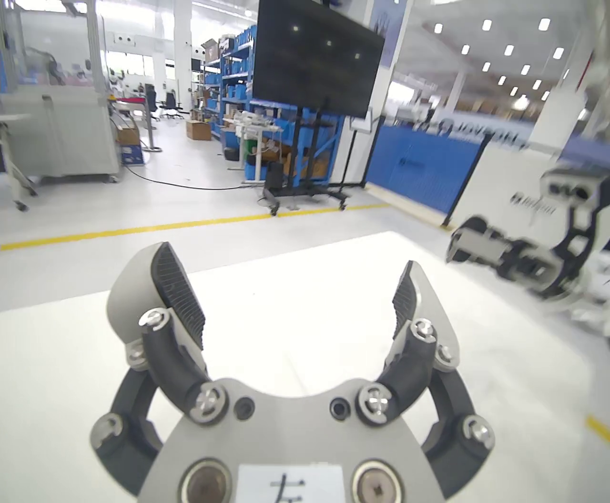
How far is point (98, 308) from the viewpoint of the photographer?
34.2 cm

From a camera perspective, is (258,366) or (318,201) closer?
(258,366)

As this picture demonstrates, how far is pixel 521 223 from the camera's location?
218.7cm

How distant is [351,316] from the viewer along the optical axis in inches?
16.65

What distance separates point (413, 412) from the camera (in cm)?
29.6

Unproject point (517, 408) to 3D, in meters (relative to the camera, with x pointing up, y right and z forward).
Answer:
(-0.247, 0.346, 0.321)

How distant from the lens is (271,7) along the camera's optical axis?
5.015ft

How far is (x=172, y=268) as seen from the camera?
0.329 ft

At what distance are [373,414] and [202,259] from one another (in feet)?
5.526

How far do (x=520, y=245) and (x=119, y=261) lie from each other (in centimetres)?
182.3

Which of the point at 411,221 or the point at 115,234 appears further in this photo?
the point at 411,221

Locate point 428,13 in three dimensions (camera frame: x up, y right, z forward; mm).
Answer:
(4243, 2355, 3640)

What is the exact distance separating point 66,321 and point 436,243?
2862 millimetres

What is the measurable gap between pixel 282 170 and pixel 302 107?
0.618 m

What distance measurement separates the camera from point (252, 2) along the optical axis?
4.353m

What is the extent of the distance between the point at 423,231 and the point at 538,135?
1831mm

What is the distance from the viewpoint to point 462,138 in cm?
248.3

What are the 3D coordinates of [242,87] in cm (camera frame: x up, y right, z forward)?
(288.9, -95.1, 390.6)

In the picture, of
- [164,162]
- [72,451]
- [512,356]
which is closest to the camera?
[72,451]

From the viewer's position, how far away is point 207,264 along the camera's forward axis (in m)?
1.559

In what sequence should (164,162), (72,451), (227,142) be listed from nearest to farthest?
(72,451) < (164,162) < (227,142)

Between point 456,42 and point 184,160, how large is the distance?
5.743 meters

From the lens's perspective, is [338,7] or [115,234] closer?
[115,234]
